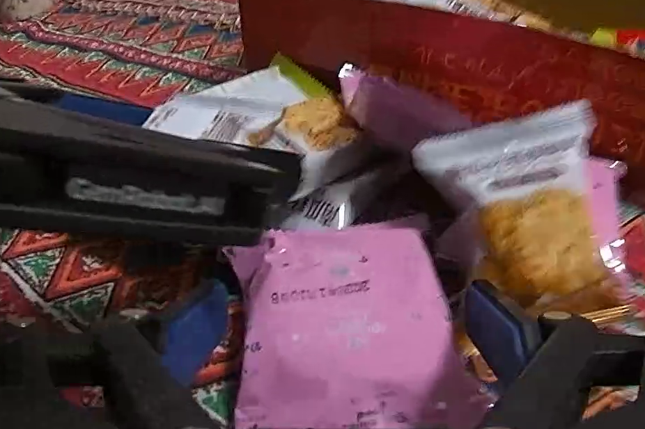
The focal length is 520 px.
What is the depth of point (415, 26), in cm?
25.3
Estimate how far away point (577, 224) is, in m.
0.16
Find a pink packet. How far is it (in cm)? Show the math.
Location: (348, 327)
Endpoints: (244, 335), (453, 327)
Apparent span = sqrt((453 - 244)^2 + (335 - 327)^2) = 209 px
Physical span: about 6.3 cm
Depth = focal length * physical span / apparent span = 520 * 6.3 / 209 = 15.7 cm
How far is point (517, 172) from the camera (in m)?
0.16
